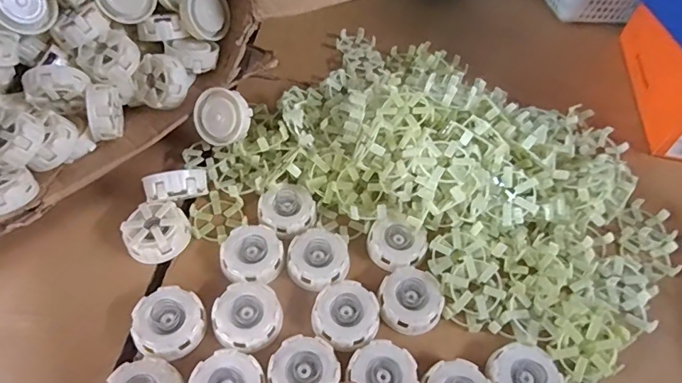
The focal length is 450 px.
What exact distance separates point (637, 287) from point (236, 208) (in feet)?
1.36

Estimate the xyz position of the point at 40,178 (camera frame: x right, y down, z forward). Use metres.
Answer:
(-0.318, -0.014, 0.479)

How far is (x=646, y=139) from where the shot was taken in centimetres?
58.5

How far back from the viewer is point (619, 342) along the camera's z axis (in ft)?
1.29

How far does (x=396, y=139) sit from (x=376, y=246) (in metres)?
0.12

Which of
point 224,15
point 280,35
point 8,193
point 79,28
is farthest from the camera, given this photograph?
point 280,35

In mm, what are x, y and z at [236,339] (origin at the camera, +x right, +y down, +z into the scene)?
(-91, 128, 392)

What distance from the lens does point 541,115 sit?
1.875 feet

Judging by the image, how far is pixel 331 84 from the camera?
577 mm

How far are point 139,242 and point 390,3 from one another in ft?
1.82

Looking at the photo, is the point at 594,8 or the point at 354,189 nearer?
the point at 354,189

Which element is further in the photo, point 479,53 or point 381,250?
point 479,53

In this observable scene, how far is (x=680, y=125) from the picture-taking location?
53.8 cm

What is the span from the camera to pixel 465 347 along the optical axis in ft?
1.37

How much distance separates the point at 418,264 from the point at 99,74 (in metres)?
0.40

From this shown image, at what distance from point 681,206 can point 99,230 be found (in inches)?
25.61

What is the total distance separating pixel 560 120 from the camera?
570 mm

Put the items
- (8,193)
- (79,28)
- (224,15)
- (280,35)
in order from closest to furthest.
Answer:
1. (8,193)
2. (79,28)
3. (224,15)
4. (280,35)

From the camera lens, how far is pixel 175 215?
1.483ft

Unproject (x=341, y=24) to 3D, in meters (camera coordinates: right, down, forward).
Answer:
(0.001, -0.259, 0.700)

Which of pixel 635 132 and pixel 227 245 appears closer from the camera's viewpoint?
pixel 227 245

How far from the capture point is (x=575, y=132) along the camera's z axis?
57.1 centimetres

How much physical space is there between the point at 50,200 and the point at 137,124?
12.8 cm
